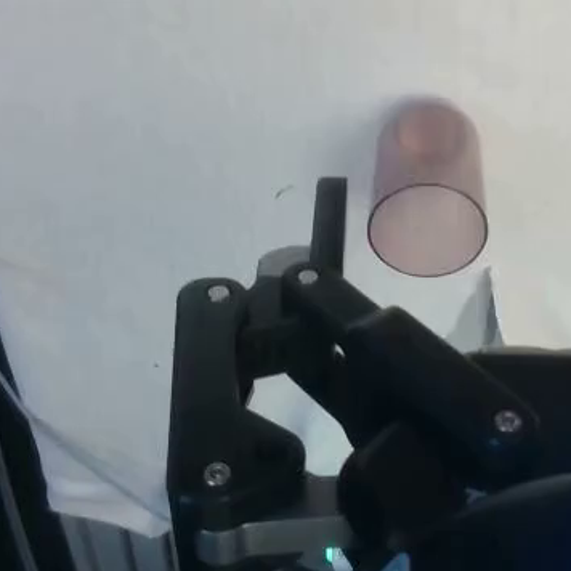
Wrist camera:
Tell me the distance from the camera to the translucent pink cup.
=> Around 53.2 centimeters.
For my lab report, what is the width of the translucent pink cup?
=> The translucent pink cup: about 6.7 centimeters.
